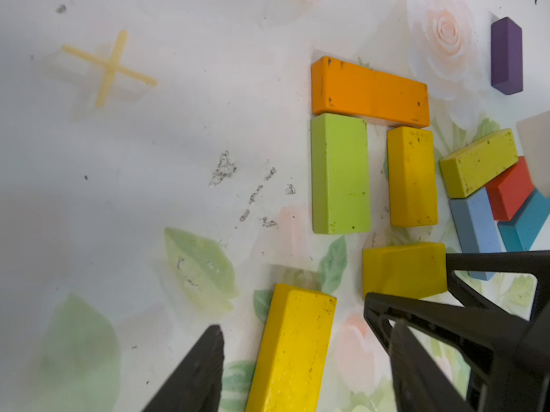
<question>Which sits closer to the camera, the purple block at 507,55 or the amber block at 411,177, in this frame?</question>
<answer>The amber block</answer>
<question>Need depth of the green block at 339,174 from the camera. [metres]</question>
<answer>~0.163 metres</answer>
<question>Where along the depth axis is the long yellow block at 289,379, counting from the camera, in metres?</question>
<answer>~0.139 metres</answer>
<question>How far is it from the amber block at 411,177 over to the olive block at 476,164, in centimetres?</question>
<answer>~7.5 centimetres</answer>
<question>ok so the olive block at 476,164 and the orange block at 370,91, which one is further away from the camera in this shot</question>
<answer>The olive block</answer>
